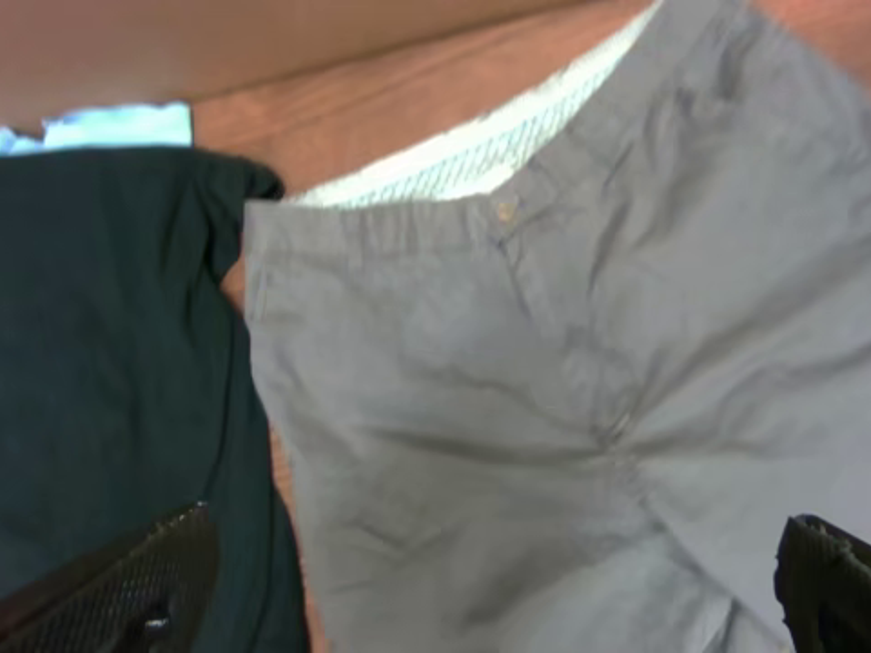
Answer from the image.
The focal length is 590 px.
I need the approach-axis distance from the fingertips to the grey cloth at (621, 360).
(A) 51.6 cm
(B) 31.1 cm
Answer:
B
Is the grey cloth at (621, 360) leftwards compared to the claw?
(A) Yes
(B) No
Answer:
B
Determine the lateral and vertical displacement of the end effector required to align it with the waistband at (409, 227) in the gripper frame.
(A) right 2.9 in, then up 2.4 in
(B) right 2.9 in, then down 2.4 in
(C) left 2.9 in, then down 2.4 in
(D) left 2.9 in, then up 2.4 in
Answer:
C
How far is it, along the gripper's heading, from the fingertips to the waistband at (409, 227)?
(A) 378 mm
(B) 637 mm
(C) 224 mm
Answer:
A
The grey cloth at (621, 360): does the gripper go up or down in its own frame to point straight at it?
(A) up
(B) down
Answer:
B
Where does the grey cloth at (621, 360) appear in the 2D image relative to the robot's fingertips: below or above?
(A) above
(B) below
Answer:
A
